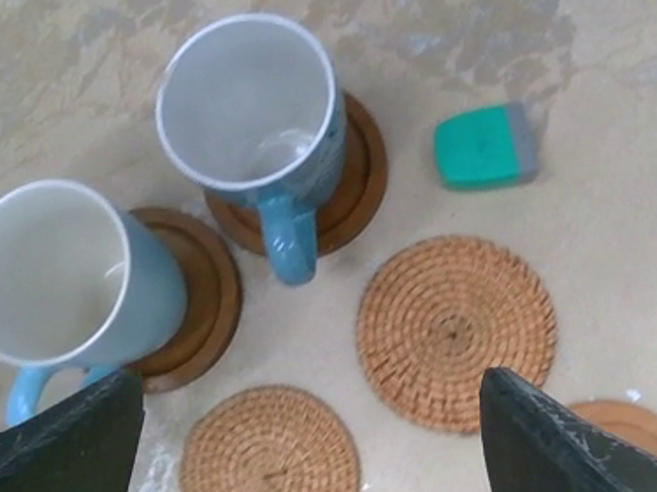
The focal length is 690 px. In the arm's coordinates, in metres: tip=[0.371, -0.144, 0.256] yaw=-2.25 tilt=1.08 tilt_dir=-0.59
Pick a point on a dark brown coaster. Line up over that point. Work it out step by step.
Dark brown coaster: at (204, 334)
Going straight down, the gripper lands at: (396, 418)
Gap right in the picture ≈ -0.107 m
Gap up in the picture ≈ 0.047 m
Picture right, in the arm's axes = (cos(yaw), sin(yaw)) = (cos(-2.25), sin(-2.25)) = (-0.628, -0.778)
Picture up, in the arm's axes = (-sin(yaw), cos(yaw)) = (0.778, -0.628)
Move = gap right × picture right + gap up × picture up = -0.107 × (-0.628, -0.778) + 0.047 × (0.778, -0.628) = (0.104, 0.054) m
New position = tip + move = (0.371, -0.144) + (0.104, 0.054) = (0.475, -0.090) m
Length of the move = √(0.104² + 0.054²) = 0.117 m
Already lined up (within 0.02 m)? 0.117 ≥ 0.02, so no
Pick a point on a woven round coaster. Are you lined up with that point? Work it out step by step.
Woven round coaster: at (454, 308)
Going straight down, the gripper lands at: (396, 418)
Gap right in the picture ≈ 0.033 m
Gap up in the picture ≈ 0.059 m
Picture right, in the arm's axes = (cos(yaw), sin(yaw)) = (cos(-2.25), sin(-2.25)) = (-0.628, -0.778)
Picture up, in the arm's axes = (-sin(yaw), cos(yaw)) = (0.778, -0.628)
Move = gap right × picture right + gap up × picture up = 0.033 × (-0.628, -0.778) + 0.059 × (0.778, -0.628) = (0.025, -0.063) m
New position = tip + move = (0.371, -0.144) + (0.025, -0.063) = (0.396, -0.207) m
Length of the move = √(0.025² + (-0.063)²) = 0.068 m
Lined up (within 0.02 m)? 0.068 ≥ 0.02, so no
